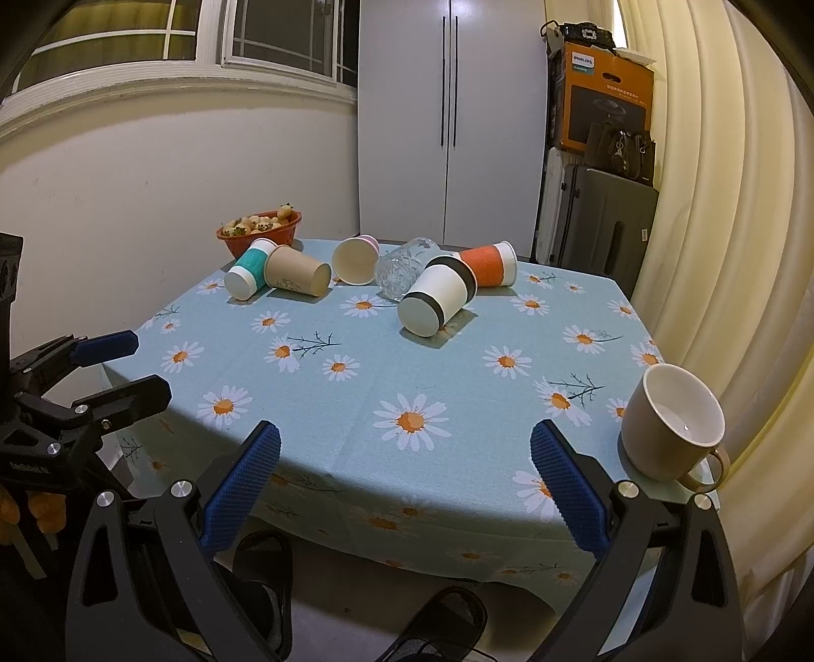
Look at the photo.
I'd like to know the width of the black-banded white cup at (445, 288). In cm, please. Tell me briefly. Around 6 centimetres, I'd say.
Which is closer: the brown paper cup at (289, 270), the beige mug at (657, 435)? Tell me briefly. The beige mug, I think.
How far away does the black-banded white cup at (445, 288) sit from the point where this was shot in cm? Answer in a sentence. It's 35 centimetres away.
